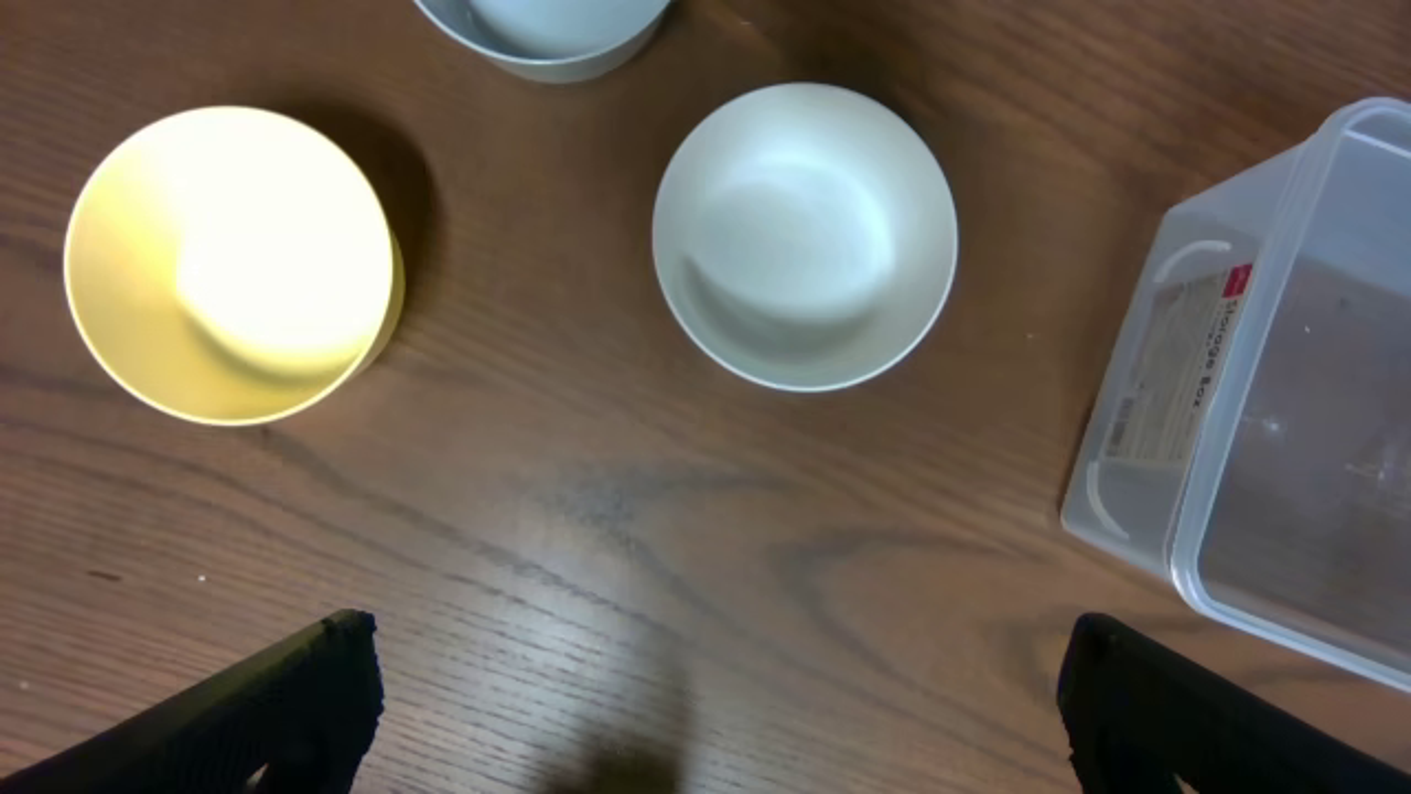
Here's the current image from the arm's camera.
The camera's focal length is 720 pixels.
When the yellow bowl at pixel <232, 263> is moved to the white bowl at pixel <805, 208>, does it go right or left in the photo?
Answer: right
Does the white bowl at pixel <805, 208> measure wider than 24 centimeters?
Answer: no
